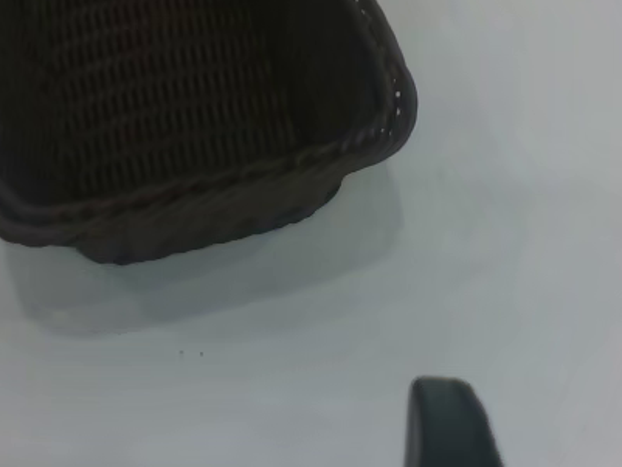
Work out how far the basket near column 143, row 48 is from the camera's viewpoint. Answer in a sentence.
Its depth is about 52.4 cm.
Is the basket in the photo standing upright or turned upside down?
Standing upright
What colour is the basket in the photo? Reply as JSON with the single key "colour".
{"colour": "black"}
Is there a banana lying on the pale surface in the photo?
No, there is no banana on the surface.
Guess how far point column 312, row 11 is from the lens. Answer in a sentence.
It's 46.3 cm away.
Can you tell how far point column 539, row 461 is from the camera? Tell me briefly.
43.4 cm, roughly.
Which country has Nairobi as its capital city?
Kenya
